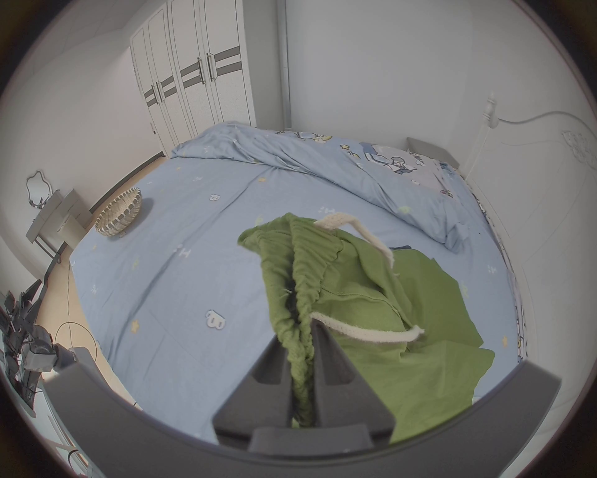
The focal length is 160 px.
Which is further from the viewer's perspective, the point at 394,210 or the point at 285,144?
the point at 285,144

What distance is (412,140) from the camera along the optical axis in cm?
103.4

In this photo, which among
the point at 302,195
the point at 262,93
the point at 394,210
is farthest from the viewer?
the point at 262,93

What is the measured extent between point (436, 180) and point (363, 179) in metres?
0.423

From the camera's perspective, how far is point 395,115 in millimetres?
1038

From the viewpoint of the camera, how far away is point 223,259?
386mm

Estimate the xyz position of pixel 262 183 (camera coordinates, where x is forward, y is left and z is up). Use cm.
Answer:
(59.6, 13.6, 21.6)

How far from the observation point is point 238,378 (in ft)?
0.726

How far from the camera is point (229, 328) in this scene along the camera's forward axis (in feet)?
0.930

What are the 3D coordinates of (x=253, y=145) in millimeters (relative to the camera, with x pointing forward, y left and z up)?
(713, 222, 468)

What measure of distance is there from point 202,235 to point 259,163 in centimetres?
45.2

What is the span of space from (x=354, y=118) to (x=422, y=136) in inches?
24.97

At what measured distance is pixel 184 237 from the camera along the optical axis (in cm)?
43.1

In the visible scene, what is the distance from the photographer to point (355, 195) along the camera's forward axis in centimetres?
53.7

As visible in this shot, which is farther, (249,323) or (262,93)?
(262,93)

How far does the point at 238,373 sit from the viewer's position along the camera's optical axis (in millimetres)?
227

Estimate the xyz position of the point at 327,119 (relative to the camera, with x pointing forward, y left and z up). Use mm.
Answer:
(1300, -281, 1146)

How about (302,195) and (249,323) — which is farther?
(302,195)

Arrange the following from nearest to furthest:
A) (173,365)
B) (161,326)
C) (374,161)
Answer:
(173,365) < (161,326) < (374,161)

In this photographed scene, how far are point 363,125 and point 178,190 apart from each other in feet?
5.032

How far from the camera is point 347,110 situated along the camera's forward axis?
1180 millimetres

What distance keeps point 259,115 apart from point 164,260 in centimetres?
125.1

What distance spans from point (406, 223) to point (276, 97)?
4.961ft
